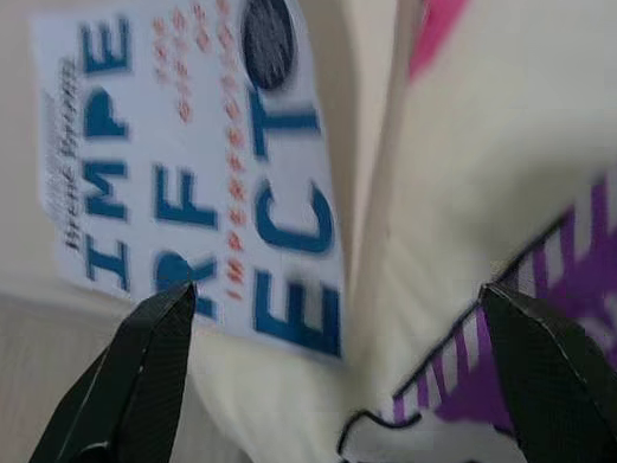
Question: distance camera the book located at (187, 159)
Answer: About 19.6 cm from the camera.

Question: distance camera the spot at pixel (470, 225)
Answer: About 14.8 cm from the camera.

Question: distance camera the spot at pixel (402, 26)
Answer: About 17.1 cm from the camera.

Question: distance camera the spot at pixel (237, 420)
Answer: About 19.3 cm from the camera.

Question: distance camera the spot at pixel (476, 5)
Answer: About 16.9 cm from the camera.

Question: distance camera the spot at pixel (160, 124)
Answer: About 20.4 cm from the camera.

